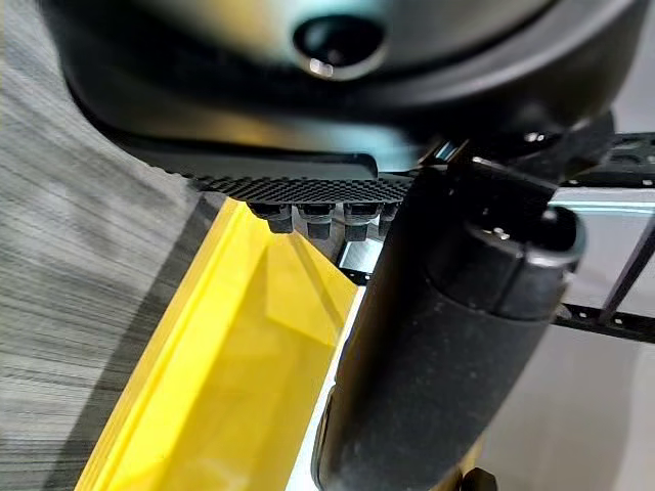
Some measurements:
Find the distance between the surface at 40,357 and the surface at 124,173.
33.3cm
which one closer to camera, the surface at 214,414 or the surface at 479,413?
the surface at 479,413
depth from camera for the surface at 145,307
61.4cm
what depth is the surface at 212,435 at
54.3cm
